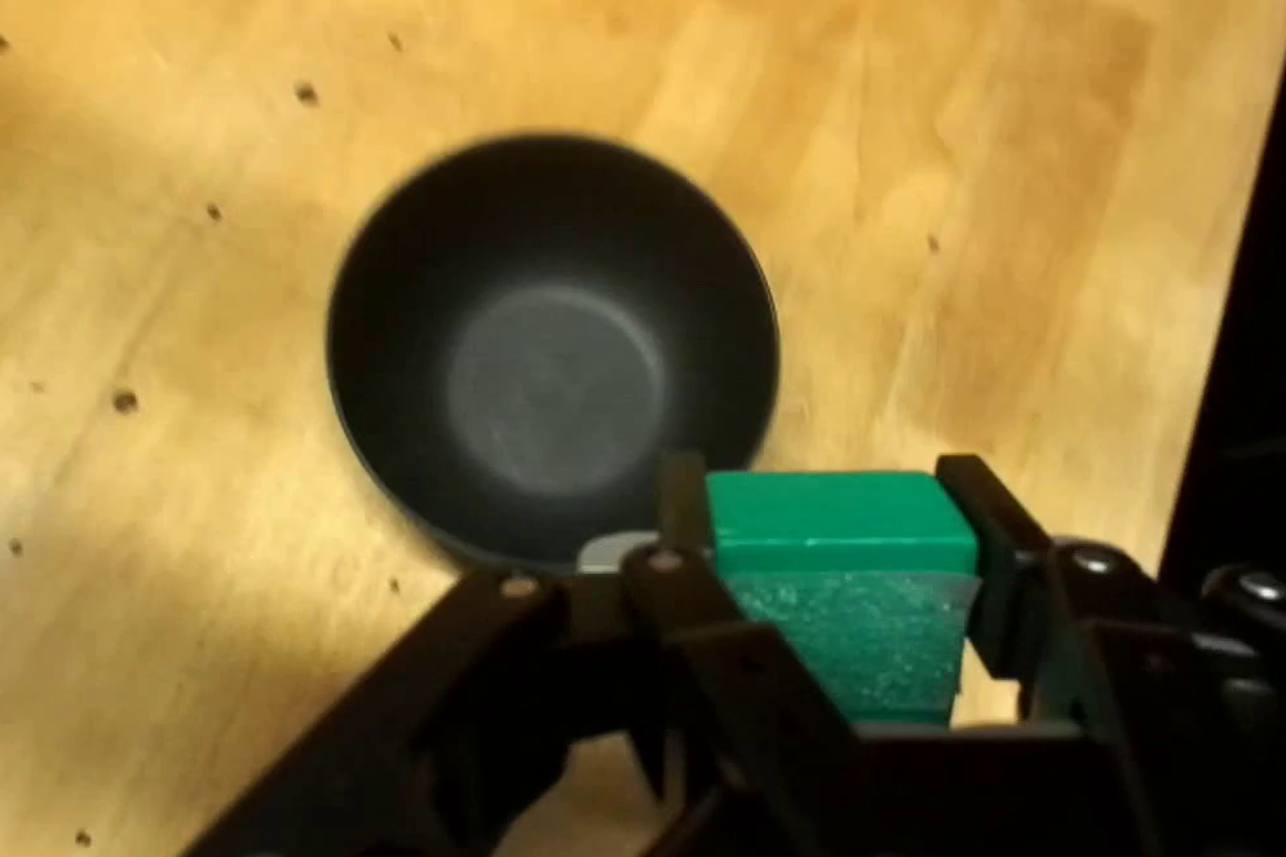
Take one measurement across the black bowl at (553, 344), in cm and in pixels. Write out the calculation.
Physical span ≈ 17.7 cm
Opposite edges: (365, 463), (729, 221)
Apparent span = √((729 − 365)² + (463 − 221)²) = 437 px
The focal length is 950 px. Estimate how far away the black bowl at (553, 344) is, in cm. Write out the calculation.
Depth = focal length × physical span / apparent span = 950 × 17.7 / 437 = 38.5 cm
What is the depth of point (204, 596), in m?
0.380
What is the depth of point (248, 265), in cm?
42.2
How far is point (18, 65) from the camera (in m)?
0.439
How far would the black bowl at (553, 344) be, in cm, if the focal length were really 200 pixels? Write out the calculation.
Depth = focal length × physical span / apparent span = 200 × 17.7 / 437 = 8.1 cm
